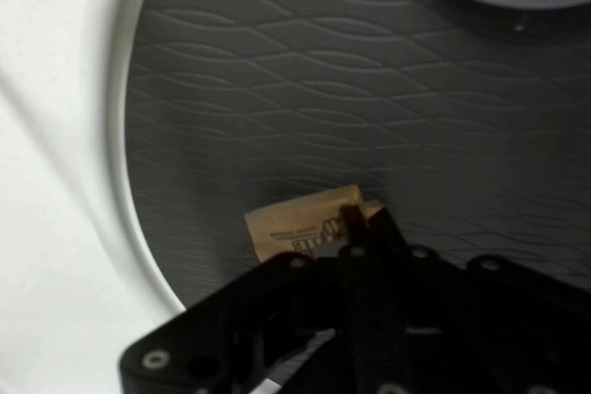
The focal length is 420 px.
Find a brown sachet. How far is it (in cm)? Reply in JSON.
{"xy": [288, 223], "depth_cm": 16.6}
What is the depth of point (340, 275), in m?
0.112
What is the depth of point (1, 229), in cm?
23.3
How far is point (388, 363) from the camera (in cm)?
7.5
